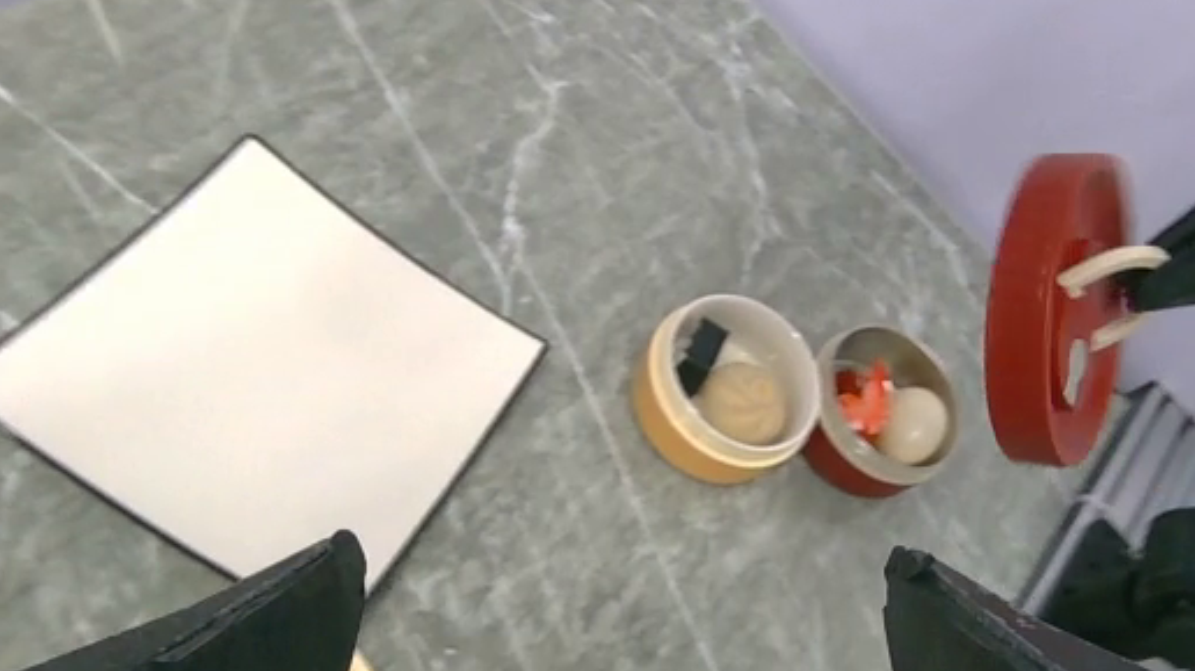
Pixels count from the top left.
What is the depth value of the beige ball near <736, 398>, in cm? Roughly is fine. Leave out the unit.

57

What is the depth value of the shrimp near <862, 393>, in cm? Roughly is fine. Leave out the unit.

62

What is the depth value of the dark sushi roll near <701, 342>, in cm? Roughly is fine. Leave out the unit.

56

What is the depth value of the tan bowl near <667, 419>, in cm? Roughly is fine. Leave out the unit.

55

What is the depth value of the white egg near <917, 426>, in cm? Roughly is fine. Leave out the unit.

62

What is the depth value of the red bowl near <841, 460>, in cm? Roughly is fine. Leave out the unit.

60

